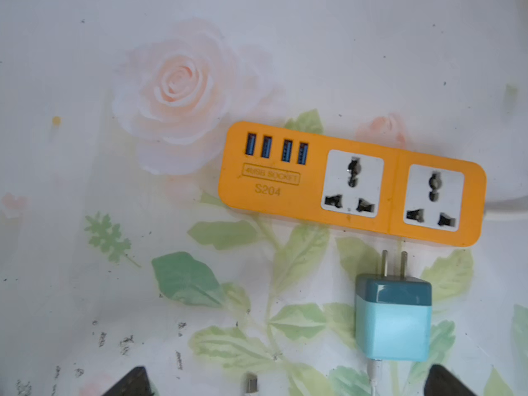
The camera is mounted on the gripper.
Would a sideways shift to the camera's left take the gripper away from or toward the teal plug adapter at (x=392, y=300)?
away from

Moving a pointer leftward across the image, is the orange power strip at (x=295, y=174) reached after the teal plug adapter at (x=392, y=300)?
yes

